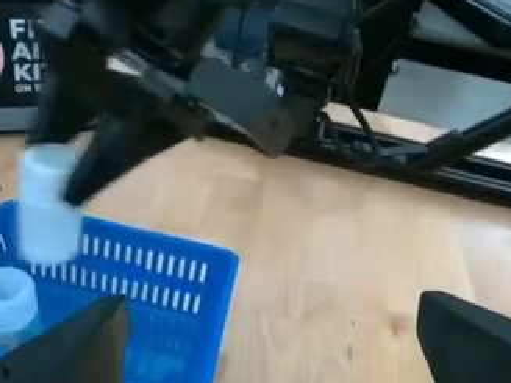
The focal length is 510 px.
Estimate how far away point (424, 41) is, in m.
0.832
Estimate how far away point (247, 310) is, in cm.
35.4
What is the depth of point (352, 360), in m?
0.334
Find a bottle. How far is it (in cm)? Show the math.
Location: (46, 205)
Endpoints: (49, 144), (49, 266)
Span in the image = 266 - 144 = 122 px
Real span ≈ 6.3 cm
Distance = focal length * real span / span in the image = 510 * 6.3 / 122 = 26.3 cm
